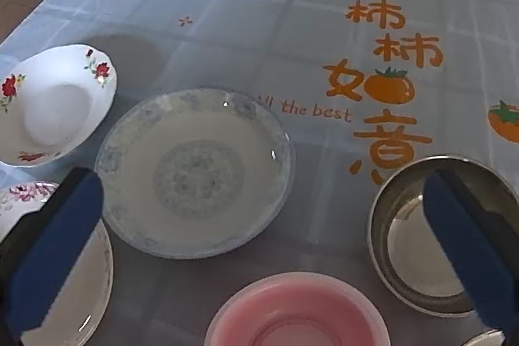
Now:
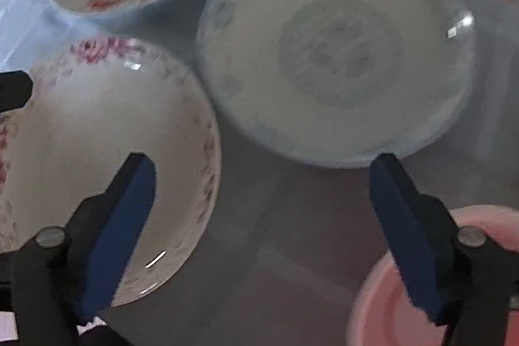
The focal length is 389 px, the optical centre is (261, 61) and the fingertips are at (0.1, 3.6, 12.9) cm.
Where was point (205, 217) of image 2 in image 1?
[107, 298]
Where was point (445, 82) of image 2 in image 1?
[270, 191]
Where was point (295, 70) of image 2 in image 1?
[164, 196]
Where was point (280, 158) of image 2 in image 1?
[156, 257]
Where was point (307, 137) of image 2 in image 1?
[174, 241]
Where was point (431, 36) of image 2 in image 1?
[263, 159]
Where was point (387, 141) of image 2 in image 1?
[230, 238]
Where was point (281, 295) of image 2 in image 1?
out of view
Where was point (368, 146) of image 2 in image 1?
[216, 242]
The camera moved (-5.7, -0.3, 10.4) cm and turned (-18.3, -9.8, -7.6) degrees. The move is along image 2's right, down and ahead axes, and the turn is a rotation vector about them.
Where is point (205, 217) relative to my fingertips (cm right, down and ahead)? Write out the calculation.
Same point in image 1: (107, 298)
Lens distortion: too large to triangulate
Depth by eye ≈ 18.9 cm
Right of the camera ≈ -2.9 cm
Down from the camera ≈ 8.1 cm
From the fingertips = (right, down, depth) - fingertips = (-2.9, 8.1, 18.9) - (0.1, 3.6, 12.9) = (-3.0, 4.5, 6.0) cm
Would the fingertips close on that exact spot? no
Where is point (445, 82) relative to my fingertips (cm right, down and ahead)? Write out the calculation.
Same point in image 1: (270, 191)
Lens distortion: too large to triangulate
Depth by eye ≈ 21.9 cm
Right of the camera ≈ 11.3 cm
Down from the camera ≈ 1.3 cm
From the fingertips = (right, down, depth) - fingertips = (11.3, 1.3, 21.9) - (0.1, 3.6, 12.9) = (11.2, -2.3, 9.0) cm
Would the fingertips close on that exact spot? no
